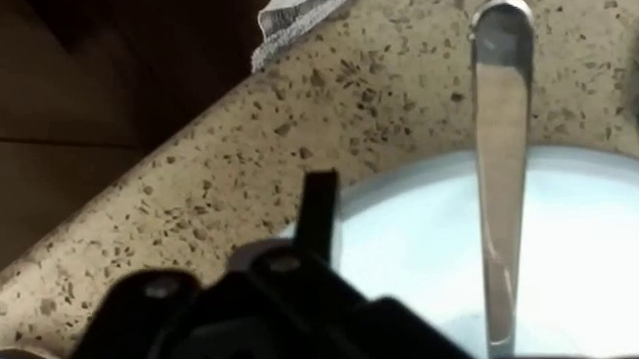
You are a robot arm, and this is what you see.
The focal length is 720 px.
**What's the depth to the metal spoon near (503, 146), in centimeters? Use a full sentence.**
From the viewpoint of this photo, the metal spoon near (503, 146) is 14.8 centimeters away.

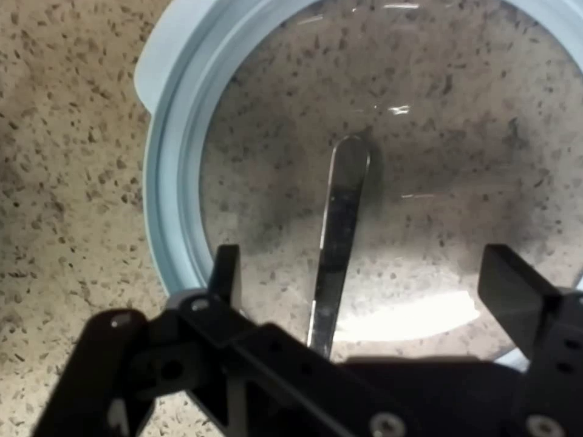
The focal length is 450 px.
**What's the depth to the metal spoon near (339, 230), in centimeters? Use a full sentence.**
From the viewpoint of this photo, the metal spoon near (339, 230) is 17.5 centimeters away.

